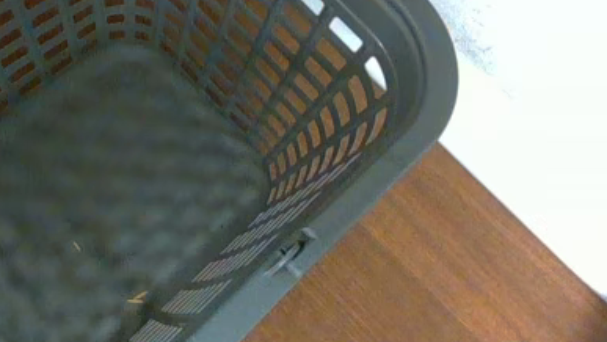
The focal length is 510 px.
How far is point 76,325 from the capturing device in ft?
1.367

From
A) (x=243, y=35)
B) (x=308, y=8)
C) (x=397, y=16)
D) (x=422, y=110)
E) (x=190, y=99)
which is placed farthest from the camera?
(x=190, y=99)

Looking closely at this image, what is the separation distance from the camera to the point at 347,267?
0.546 metres

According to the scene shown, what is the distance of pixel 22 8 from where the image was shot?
0.371 m

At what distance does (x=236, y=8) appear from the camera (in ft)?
1.283

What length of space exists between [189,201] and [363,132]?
0.657 feet

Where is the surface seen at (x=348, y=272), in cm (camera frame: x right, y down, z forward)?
(4.7, 10.8, 54.5)

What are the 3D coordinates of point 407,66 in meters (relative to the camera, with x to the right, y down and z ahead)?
(0.058, -0.060, 0.305)

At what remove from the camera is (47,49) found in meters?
0.430

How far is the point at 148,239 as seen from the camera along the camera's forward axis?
45.7cm

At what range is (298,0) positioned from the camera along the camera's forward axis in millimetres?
341

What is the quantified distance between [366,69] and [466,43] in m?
0.223

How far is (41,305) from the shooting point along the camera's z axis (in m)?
0.413

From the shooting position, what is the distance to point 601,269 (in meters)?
0.603

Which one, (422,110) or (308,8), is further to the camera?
(308,8)

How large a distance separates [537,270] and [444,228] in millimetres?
123

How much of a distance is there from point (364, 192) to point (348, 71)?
0.123m

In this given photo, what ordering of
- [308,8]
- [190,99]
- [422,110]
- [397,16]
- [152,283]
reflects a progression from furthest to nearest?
[190,99] > [152,283] > [308,8] > [397,16] > [422,110]

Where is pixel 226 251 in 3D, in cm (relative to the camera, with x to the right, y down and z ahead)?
(-6.5, 6.8, 42.2)

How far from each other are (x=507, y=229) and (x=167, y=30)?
44.3cm

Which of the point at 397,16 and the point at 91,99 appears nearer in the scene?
the point at 397,16

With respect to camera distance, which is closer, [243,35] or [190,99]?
[243,35]

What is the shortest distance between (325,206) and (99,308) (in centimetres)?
28.0
